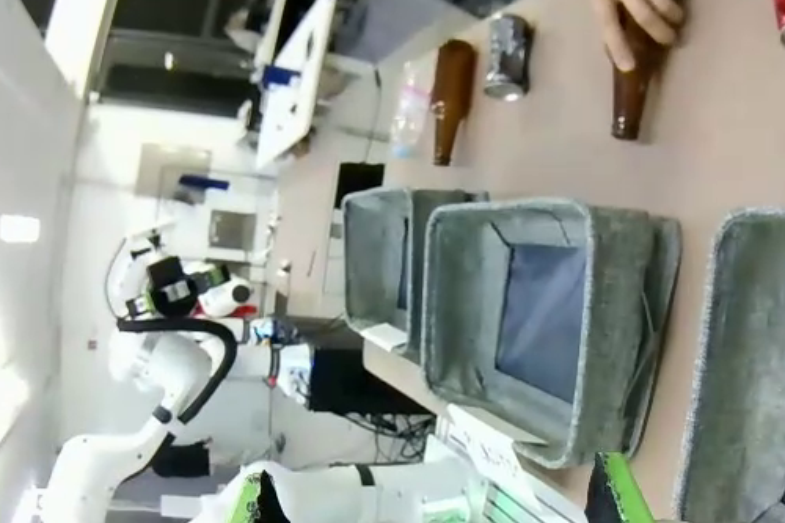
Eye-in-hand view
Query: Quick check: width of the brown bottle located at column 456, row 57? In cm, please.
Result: 5.6 centimetres or so.
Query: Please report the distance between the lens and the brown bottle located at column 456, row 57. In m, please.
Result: Close to 0.777 metres.
